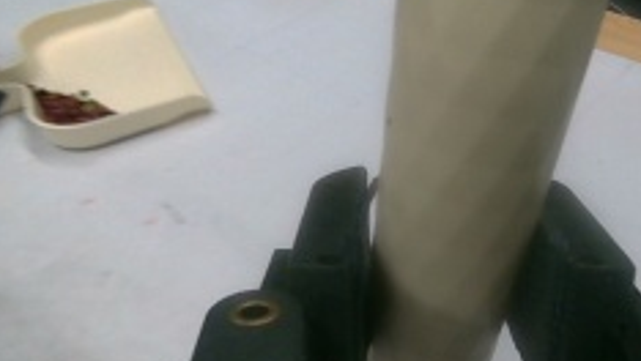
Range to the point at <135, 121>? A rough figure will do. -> About 0.38 meters.
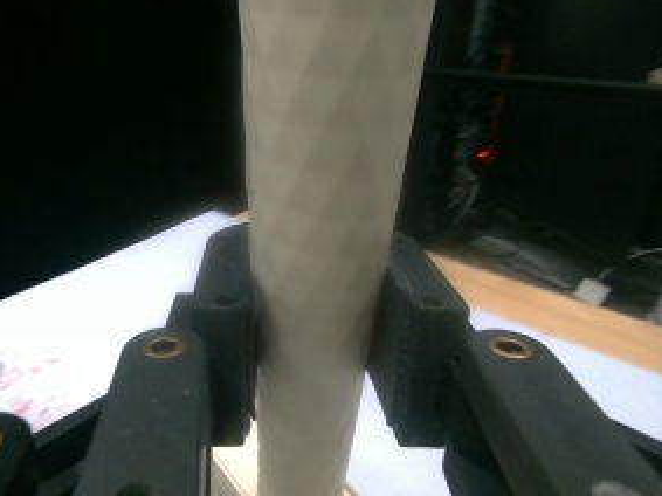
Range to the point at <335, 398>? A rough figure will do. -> About 0.09 meters.
